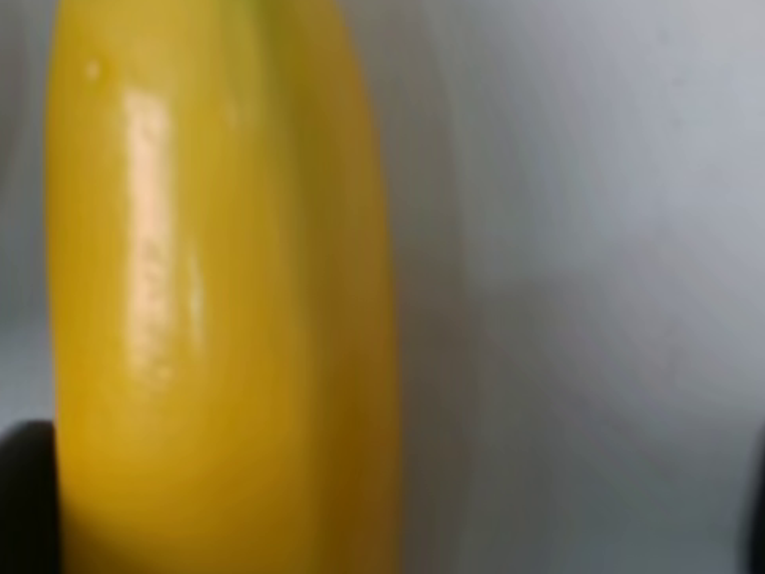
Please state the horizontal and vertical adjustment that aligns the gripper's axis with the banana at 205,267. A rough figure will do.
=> 20 millimetres to the left; 38 millimetres up
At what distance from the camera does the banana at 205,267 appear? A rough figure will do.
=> 82 millimetres
